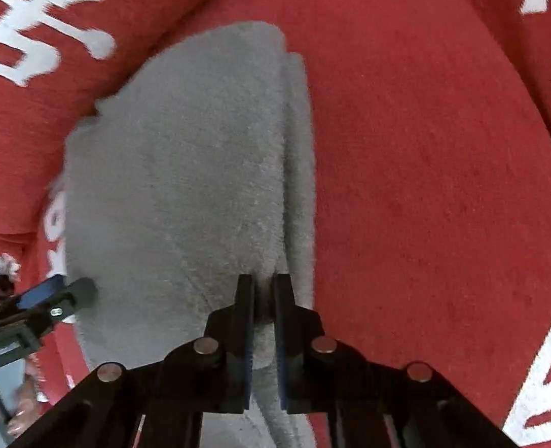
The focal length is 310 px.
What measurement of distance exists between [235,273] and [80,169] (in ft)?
0.582

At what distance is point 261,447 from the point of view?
0.407ft

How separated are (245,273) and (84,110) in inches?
10.35

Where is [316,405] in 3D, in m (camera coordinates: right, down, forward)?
(0.010, 0.045, 0.068)

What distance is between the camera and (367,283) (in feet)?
0.466

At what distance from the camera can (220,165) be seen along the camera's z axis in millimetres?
131

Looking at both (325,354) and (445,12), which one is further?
(445,12)

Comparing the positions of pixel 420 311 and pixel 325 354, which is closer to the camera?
pixel 325 354

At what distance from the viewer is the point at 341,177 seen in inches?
5.85

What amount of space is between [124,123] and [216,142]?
0.094 meters

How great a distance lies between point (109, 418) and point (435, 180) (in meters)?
0.146

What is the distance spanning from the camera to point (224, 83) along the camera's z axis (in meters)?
0.132

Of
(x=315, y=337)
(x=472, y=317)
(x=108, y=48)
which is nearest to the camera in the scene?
(x=315, y=337)

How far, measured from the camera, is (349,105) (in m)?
0.146

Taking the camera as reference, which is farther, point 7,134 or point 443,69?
point 7,134

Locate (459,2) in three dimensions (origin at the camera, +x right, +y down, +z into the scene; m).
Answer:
(0.105, -0.120, 0.119)

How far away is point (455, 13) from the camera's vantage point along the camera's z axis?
0.120m

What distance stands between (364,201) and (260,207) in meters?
0.052

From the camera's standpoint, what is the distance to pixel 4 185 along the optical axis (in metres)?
0.302

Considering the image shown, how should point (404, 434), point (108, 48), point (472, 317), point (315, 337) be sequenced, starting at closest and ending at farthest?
point (404, 434)
point (315, 337)
point (472, 317)
point (108, 48)

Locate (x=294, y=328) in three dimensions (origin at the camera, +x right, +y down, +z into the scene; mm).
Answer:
(6, 31, 89)

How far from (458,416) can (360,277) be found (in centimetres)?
9.4

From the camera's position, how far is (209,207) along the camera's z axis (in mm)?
133
